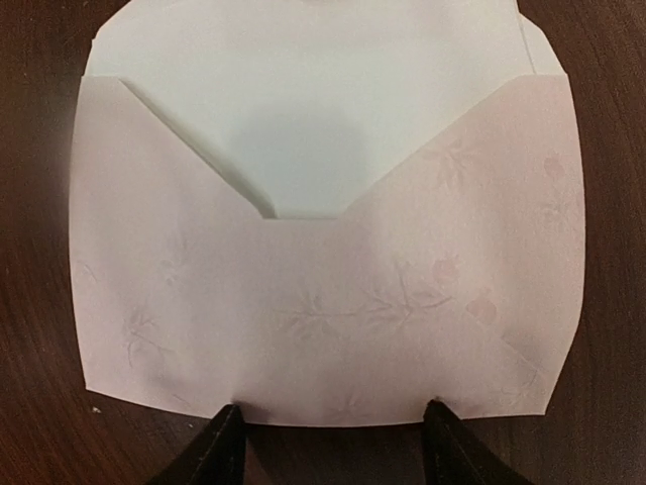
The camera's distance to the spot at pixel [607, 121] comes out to nine centimetres.
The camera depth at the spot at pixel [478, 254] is nine centimetres.
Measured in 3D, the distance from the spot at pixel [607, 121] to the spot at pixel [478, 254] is seven centimetres.
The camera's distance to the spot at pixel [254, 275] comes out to nine centimetres.
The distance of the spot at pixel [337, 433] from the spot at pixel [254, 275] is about six centimetres.
